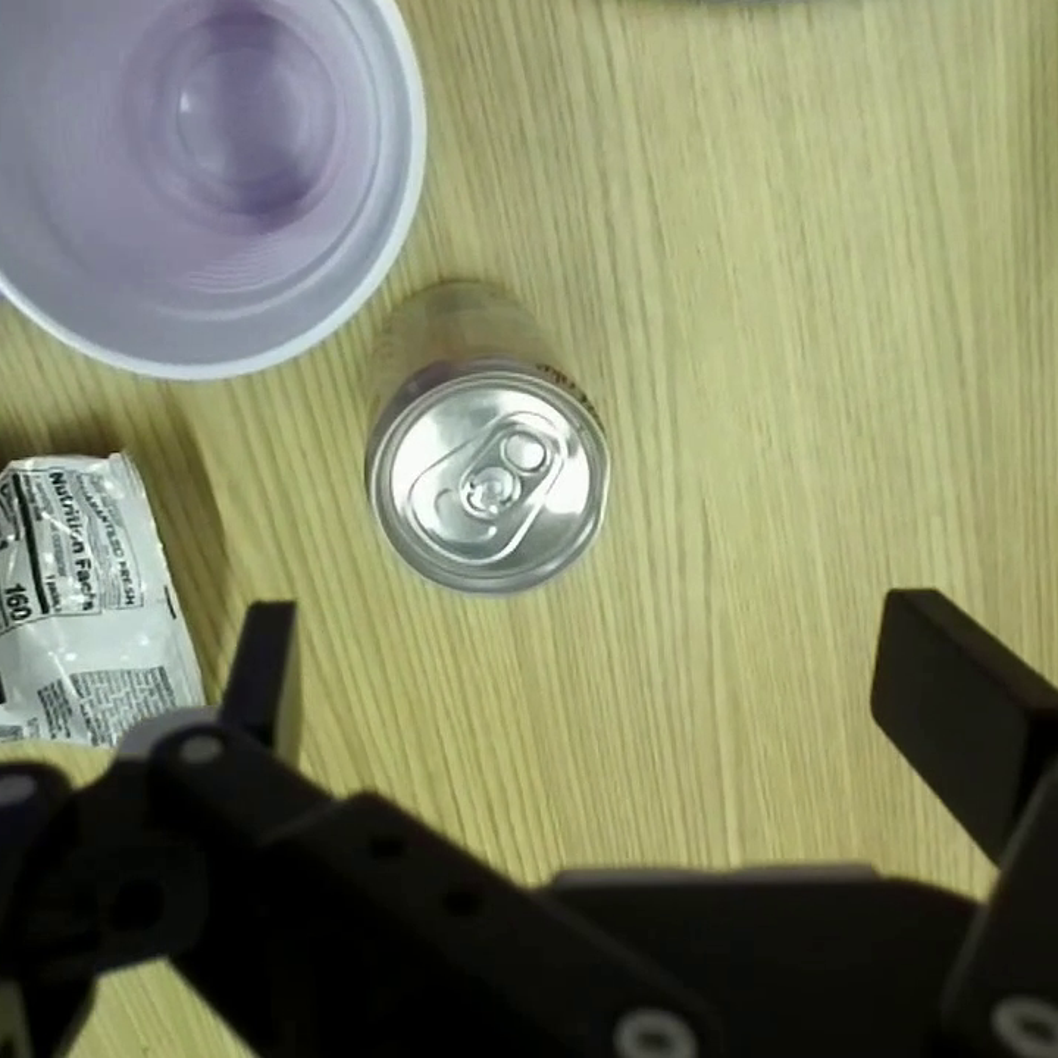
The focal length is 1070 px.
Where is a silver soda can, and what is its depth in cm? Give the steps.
Position in the image: (485, 457)
Opposite edges: (371, 437), (604, 437)
Size in the image = 604 - 371 = 233 px
True size ≈ 5.1 cm
Depth = focal length · true size / size in the image = 1070 · 5.1 / 233 = 23.4 cm
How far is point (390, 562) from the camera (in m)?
0.361
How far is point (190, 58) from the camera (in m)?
0.302
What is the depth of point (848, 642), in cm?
37.5
